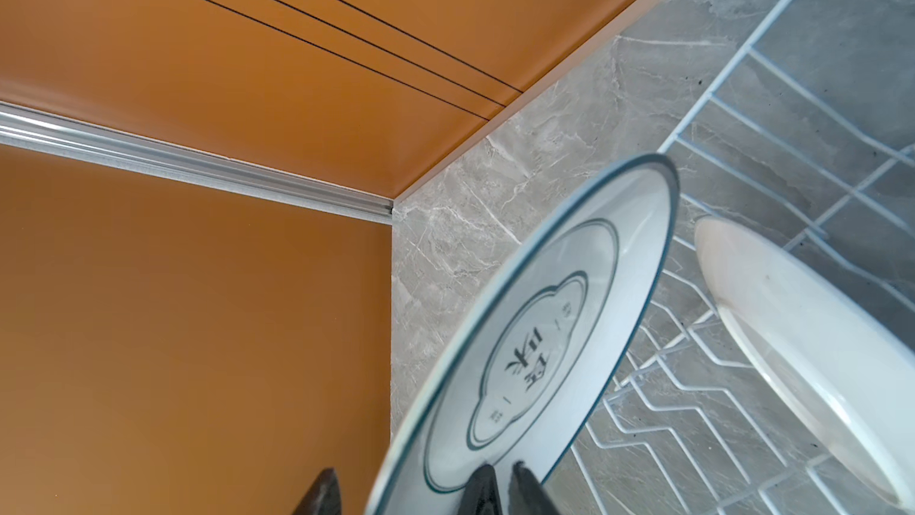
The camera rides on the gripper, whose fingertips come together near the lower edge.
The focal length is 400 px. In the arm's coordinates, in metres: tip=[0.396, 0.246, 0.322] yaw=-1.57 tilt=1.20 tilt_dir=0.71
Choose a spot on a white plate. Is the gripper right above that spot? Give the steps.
White plate: at (832, 358)
Going straight down, the gripper lands at: (418, 488)
Error right in the image ≈ 0.038 m
Error up in the image ≈ 0.031 m
Image right, in the arm's axes = (cos(yaw), sin(yaw)) = (cos(-1.57), sin(-1.57)) = (0.001, -1.000)
Image up, in the arm's axes = (-sin(yaw), cos(yaw)) = (1.000, 0.001)
Move = error right × image right + error up × image up = 0.038 × (0.001, -1.000) + 0.031 × (1.000, 0.001) = (0.031, -0.038) m
New position = tip + move = (0.396, 0.246) + (0.031, -0.038) = (0.427, 0.208) m
Distance to move = √(0.031² + (-0.038)²) = 0.049 m
Lined up (within 0.02 m)? 0.049 ≥ 0.02, so no
